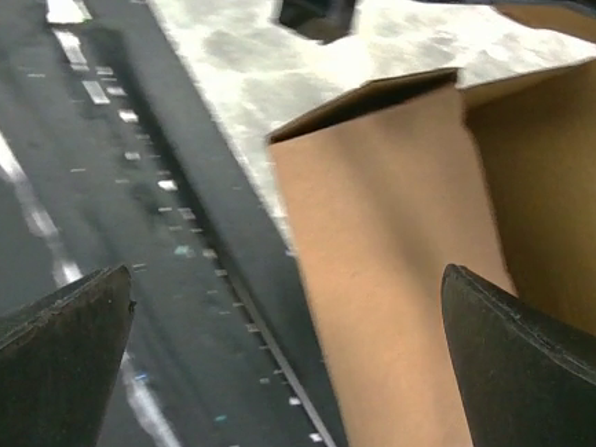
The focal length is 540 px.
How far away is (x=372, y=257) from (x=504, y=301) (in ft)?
0.161

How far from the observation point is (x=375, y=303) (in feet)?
0.516

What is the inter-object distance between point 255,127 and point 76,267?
109 millimetres

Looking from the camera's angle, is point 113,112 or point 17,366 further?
point 113,112

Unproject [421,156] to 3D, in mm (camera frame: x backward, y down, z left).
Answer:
(-152, -19, -35)

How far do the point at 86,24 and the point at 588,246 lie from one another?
23.8 cm

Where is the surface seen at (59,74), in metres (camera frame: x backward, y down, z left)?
(-0.259, -0.072, 0.115)

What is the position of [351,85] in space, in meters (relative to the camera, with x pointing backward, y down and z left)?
(-0.259, -0.066, -0.026)

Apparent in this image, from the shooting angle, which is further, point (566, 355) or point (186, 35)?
point (186, 35)

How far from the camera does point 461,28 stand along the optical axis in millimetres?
257

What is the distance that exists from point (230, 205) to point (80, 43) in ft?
0.350

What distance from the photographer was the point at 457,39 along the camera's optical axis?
25.8 cm

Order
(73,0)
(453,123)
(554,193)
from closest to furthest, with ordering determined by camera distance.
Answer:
(453,123) → (554,193) → (73,0)

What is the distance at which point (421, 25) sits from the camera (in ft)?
0.845

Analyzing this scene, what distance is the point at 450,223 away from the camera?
153 millimetres

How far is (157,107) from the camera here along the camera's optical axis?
0.858ft

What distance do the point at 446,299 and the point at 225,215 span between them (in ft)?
0.467

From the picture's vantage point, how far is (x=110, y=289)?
0.132 m

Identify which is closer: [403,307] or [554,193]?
[403,307]

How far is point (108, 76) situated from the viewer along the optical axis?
0.852 feet

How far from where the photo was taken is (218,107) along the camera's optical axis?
0.853 ft

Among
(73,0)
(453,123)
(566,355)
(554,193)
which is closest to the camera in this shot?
(566,355)
